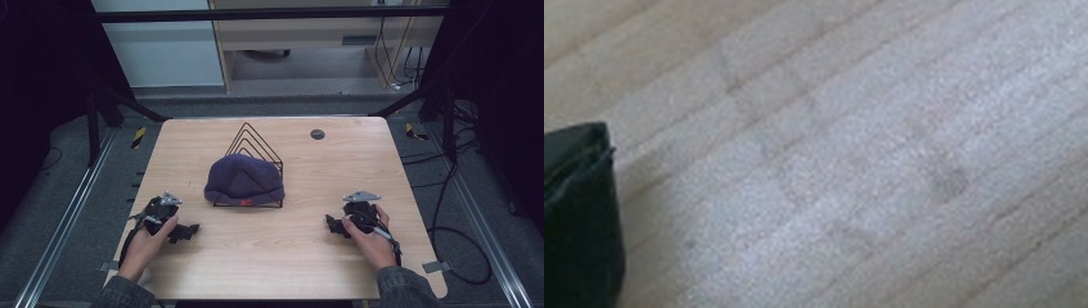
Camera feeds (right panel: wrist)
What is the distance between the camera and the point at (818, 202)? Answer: 10 cm
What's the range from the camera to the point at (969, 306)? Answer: 10 cm
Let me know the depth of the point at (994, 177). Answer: 10 cm
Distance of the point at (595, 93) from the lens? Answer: 11 cm
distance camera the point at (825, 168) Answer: 10 cm
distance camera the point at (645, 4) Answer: 11 cm
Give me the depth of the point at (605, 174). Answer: 8 cm
